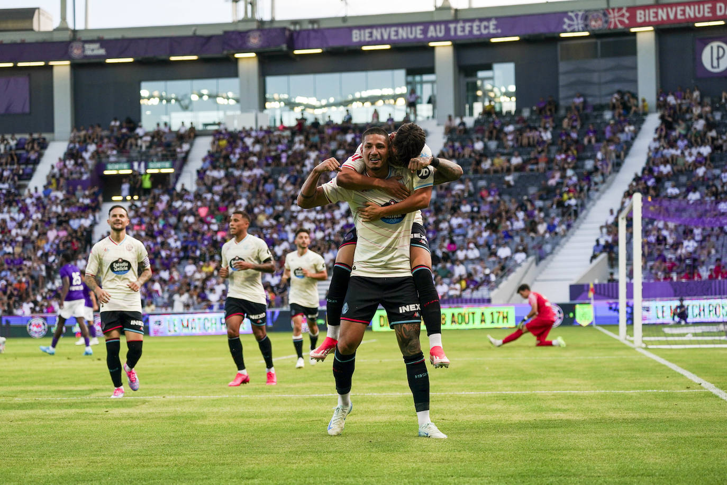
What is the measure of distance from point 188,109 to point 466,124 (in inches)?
653

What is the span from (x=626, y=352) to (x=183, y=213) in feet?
97.5

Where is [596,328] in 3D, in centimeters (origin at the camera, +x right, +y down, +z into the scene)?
(750, 276, 3014)

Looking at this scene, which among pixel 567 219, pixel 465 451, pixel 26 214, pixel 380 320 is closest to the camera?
pixel 465 451

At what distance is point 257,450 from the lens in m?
7.06

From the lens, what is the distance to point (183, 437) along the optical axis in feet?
26.0

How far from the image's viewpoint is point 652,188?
37.7 metres

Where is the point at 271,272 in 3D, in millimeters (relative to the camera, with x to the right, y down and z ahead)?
(-1299, 428, 13141)

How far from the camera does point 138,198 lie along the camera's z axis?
49.2 m

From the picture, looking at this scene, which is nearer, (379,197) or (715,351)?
(379,197)

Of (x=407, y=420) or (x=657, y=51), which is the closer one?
(x=407, y=420)

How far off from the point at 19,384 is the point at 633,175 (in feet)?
106

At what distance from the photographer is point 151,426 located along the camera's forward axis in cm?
870

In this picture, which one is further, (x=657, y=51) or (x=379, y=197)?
(x=657, y=51)

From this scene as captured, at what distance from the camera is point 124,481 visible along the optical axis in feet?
19.3

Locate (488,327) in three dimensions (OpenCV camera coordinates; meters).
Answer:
(4.30, 2.93, 32.22)

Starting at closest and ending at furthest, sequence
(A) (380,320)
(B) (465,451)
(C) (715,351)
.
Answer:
1. (B) (465,451)
2. (C) (715,351)
3. (A) (380,320)

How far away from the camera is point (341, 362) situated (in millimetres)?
7875

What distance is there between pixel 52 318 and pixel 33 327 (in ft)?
2.59

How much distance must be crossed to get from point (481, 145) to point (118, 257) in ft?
115

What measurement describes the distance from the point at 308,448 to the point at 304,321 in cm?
2463

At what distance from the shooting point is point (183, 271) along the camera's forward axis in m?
40.7

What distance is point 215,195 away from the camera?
4525 centimetres
